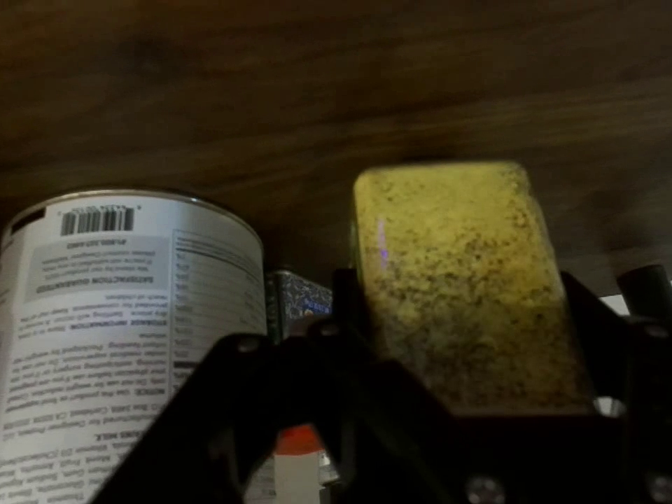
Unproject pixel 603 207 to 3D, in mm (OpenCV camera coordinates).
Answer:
(128, -21, 240)

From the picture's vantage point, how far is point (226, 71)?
0.146 meters

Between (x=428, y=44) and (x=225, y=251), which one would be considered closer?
(x=428, y=44)

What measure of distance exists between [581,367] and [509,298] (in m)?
0.025

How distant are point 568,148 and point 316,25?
11.4 centimetres

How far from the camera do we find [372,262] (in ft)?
0.491

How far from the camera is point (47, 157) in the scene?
16.8 centimetres

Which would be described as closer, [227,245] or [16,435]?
[16,435]

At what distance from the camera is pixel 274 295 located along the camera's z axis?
0.825 feet

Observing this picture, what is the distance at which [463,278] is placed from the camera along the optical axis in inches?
5.66

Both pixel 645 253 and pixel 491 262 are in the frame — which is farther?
pixel 645 253

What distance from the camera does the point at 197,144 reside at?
171mm

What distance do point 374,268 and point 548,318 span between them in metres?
0.050

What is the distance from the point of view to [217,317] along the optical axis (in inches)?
6.91

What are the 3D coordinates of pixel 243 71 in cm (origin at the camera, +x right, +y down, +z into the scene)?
(-2.6, -5.1, 14.7)

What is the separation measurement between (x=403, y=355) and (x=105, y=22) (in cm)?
11.2

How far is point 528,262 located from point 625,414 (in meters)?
0.066

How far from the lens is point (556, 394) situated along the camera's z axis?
12.8cm

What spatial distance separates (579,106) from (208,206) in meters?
0.138

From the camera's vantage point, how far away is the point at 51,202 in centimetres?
18.3

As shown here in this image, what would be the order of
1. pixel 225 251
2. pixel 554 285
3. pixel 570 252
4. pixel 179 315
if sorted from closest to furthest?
1. pixel 554 285
2. pixel 179 315
3. pixel 225 251
4. pixel 570 252

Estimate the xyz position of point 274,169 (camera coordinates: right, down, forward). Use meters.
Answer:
(-0.022, -0.030, 0.187)

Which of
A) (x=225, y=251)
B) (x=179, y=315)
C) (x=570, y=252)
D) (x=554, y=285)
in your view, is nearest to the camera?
(x=554, y=285)
